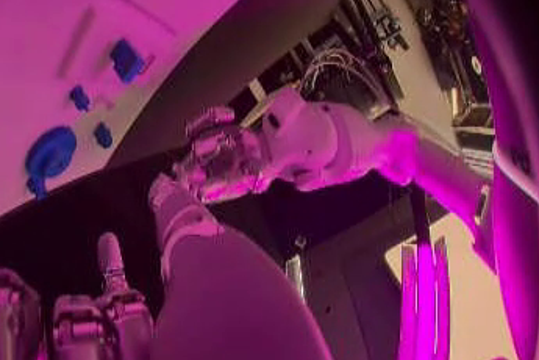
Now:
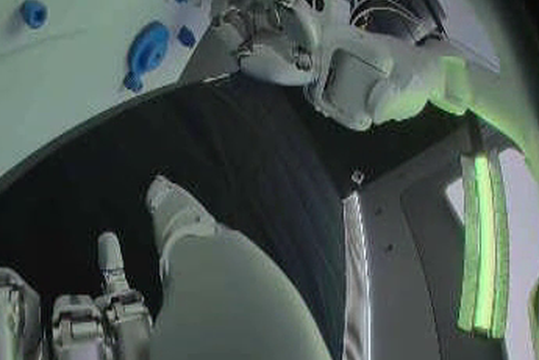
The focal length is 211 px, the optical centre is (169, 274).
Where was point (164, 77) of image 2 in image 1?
[85, 167]
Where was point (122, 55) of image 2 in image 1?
[19, 164]
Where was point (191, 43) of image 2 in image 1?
[109, 142]
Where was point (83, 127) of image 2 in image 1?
out of view
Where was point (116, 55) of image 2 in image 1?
[10, 166]
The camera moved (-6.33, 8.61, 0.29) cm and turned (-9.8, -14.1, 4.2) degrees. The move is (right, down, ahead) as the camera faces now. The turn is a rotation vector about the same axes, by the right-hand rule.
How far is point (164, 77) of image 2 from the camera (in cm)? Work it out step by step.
Match in image 1: (85, 167)
Lens distortion: too large to triangulate
Depth by eye ≈ 29.9 cm
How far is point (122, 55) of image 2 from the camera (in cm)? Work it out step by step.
Match in image 1: (19, 164)
Lens distortion: too large to triangulate
Depth by eye ≈ 18.5 cm
